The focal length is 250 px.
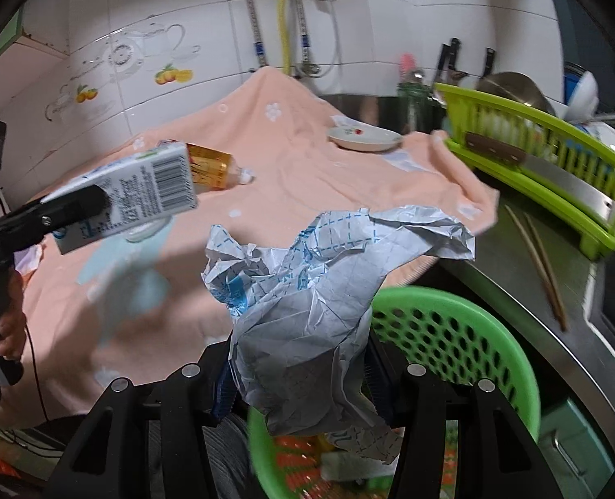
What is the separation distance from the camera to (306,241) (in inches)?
3.74

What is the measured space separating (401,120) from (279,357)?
2.340 ft

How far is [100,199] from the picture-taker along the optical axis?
10.3cm

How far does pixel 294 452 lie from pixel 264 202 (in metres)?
0.329

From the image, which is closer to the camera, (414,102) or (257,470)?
(257,470)

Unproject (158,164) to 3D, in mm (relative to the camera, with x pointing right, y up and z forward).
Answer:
(-83, 48, 117)

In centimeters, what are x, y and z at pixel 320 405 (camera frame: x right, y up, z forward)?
(0.5, -5.8, 8.1)

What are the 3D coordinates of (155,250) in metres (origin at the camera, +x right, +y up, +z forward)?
(-0.213, 0.001, 0.307)

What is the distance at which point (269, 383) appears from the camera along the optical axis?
0.077 metres

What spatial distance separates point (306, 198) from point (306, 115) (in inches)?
13.44

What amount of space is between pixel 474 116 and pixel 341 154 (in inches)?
11.07

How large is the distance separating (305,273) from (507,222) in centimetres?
36.7

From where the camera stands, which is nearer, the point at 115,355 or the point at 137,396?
the point at 137,396

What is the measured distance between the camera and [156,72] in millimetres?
430

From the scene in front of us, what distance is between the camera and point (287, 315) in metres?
0.081

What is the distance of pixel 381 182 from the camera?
0.372 metres

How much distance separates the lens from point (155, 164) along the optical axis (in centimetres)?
11.6

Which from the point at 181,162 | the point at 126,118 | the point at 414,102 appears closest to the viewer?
the point at 181,162

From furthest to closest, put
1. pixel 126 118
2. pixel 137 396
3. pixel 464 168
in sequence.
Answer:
pixel 126 118 > pixel 464 168 > pixel 137 396

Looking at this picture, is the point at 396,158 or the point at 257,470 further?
the point at 396,158

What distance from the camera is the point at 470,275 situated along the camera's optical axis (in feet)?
0.794

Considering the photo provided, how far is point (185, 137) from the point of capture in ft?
1.763

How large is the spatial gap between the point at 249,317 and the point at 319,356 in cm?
2.7
